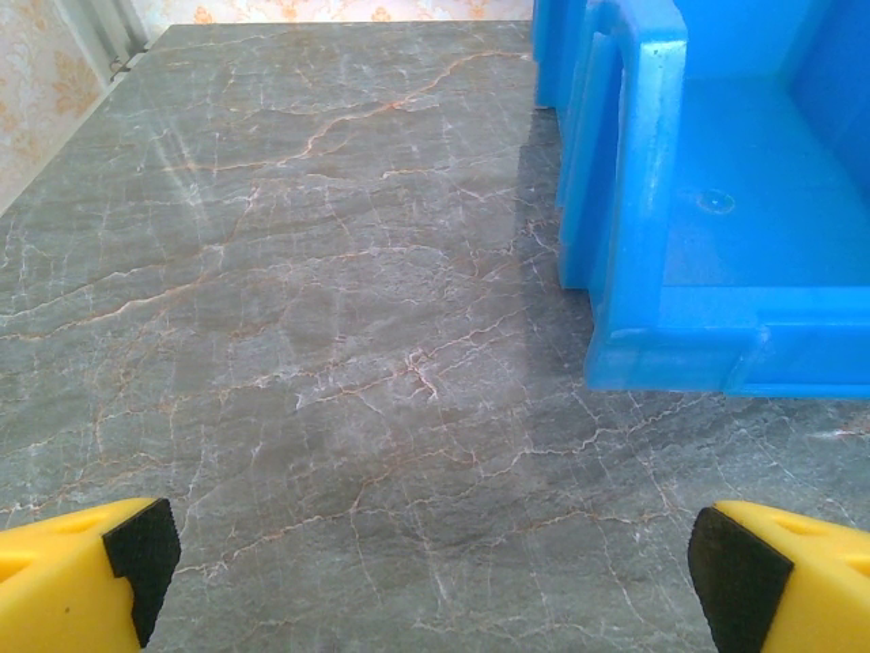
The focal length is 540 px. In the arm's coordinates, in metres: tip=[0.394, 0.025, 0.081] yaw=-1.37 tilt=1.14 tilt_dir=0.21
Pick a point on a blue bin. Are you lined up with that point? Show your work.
Blue bin: at (714, 119)
Going straight down, the gripper lands at: (441, 613)
Offset right in the picture: about 0.149 m
Offset up in the picture: about 0.234 m
Picture right, in the arm's axes = (cos(yaw), sin(yaw)) = (cos(-1.37), sin(-1.37)) = (0.199, -0.980)
Picture up, in the arm's axes = (-sin(yaw), cos(yaw)) = (0.980, 0.199)
Move = offset right * picture right + offset up * picture up = 0.149 * (0.199, -0.980) + 0.234 * (0.980, 0.199) = (0.259, -0.099) m
Goal = tip + move = (0.394, 0.025) + (0.259, -0.099) = (0.653, -0.074) m
Length of the move = sqrt(0.259^2 + (-0.099)^2) = 0.277 m
Lined up (within 0.02 m)? 0.277 >= 0.02, so no
